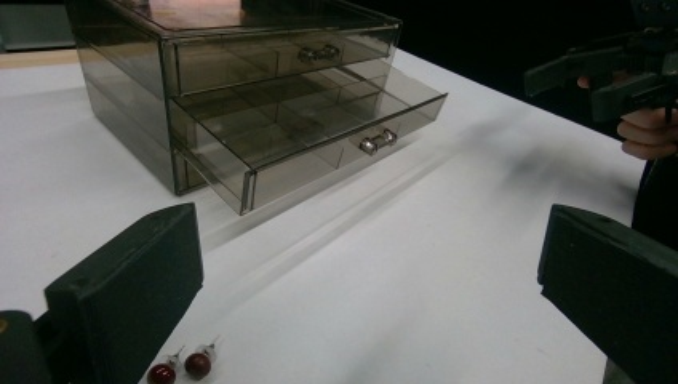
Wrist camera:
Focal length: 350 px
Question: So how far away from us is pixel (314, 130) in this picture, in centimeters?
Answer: It's 30.4cm away.

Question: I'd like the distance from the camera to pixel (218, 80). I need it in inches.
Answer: The depth is 8.4in.

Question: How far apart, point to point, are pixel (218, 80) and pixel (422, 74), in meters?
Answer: That's roughly 0.416m.

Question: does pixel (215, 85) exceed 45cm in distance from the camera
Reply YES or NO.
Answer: NO

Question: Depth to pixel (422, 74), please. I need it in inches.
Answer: The camera is 21.8in from pixel (422, 74).

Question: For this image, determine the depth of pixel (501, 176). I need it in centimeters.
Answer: About 35.3cm.

